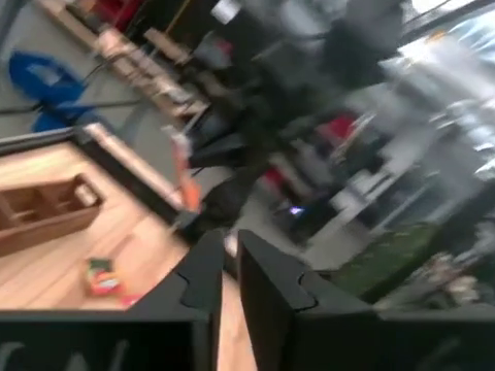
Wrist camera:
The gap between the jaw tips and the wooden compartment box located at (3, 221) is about 41.4 centimetres.
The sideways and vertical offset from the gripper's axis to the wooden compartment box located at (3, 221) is 26.5 centimetres to the left and 13.0 centimetres down.
